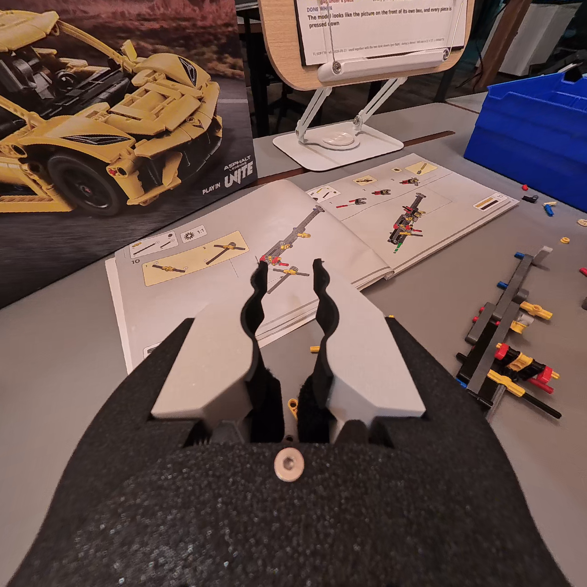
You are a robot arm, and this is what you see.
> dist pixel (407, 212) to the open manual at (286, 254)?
0.187 metres
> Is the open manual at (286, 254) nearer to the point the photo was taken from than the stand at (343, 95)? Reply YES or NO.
YES
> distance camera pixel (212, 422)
0.063 metres
